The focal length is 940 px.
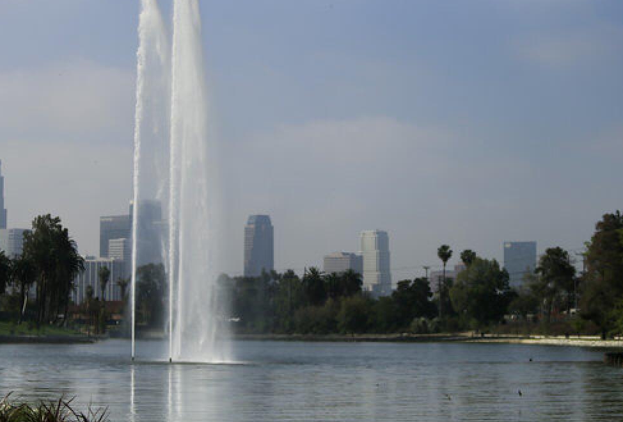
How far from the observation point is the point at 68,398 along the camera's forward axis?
36075mm

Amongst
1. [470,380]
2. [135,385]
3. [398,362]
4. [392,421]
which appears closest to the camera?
[392,421]

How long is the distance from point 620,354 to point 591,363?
3906mm

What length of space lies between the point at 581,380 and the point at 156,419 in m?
29.1

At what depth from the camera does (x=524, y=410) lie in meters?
33.4

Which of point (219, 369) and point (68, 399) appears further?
point (219, 369)

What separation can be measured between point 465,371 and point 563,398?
80.2 feet

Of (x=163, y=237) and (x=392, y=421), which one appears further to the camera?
(x=163, y=237)

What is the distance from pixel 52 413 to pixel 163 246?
1519 inches

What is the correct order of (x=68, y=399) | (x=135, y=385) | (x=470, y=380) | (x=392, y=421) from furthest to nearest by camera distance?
(x=470, y=380) > (x=135, y=385) > (x=68, y=399) > (x=392, y=421)

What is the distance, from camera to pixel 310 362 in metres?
76.7

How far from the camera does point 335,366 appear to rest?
69.5 meters

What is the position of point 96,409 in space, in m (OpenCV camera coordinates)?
(-7.30, 6.74, 31.94)

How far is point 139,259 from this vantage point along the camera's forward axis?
7543 cm

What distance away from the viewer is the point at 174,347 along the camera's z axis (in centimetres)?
6235

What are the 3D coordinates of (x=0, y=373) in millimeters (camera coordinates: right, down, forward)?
(-17580, 9178, 52988)

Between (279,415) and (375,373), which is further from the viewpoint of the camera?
(375,373)

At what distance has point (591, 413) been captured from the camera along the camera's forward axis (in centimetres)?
3216

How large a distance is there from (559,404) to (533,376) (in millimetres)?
20303

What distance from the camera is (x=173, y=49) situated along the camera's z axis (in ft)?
190

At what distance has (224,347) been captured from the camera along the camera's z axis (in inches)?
2545

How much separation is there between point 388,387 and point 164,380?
11.0m

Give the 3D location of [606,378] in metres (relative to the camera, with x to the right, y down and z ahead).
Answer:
(16.50, 9.33, 52.90)
